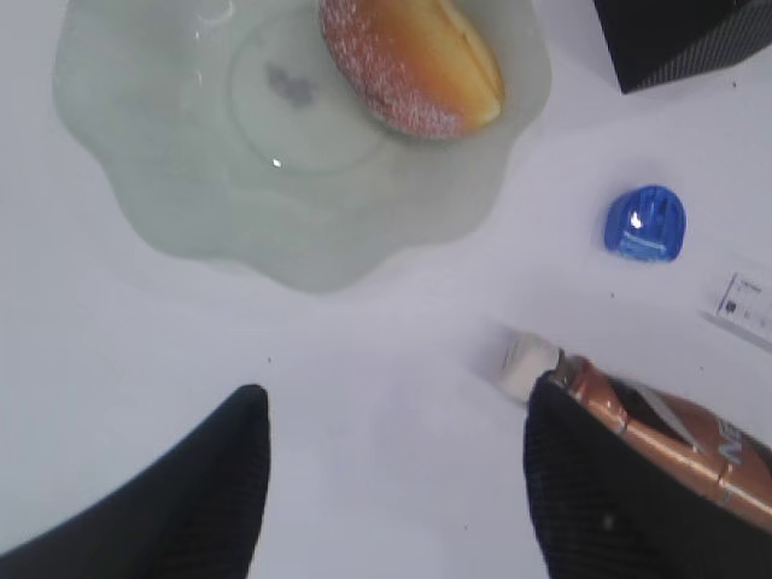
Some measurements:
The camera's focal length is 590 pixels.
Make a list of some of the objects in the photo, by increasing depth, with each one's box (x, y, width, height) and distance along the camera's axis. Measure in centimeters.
1. bread roll: [320, 0, 185, 139], 25.2 cm
2. brown bottle: [502, 335, 270, 198], 26.6 cm
3. white eraser: [499, 334, 62, 70], 27.6 cm
4. black box: [595, 0, 177, 93], 29.0 cm
5. pale green plate: [54, 0, 496, 291], 30.8 cm
6. blue plastic cap: [604, 186, 82, 76], 30.9 cm

